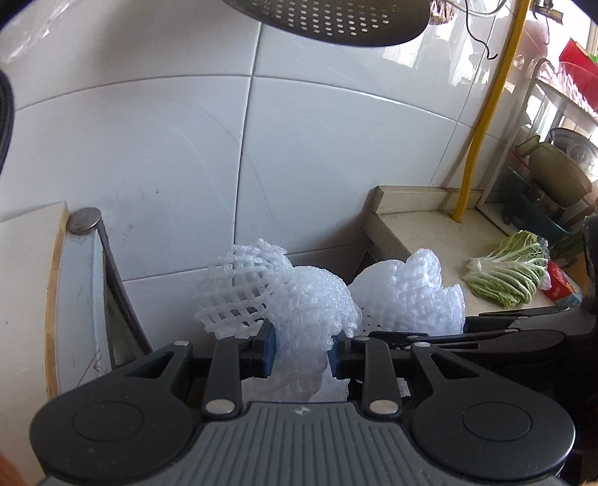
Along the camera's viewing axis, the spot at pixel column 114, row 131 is 20.5 cm out.
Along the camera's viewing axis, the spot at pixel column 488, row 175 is 49.9 cm out.
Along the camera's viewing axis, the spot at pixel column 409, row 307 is 17.2 cm out.
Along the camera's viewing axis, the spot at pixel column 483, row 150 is 43.9 cm out.
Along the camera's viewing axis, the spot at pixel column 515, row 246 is 36.1 cm out.
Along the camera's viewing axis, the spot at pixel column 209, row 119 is 24.6 cm out.
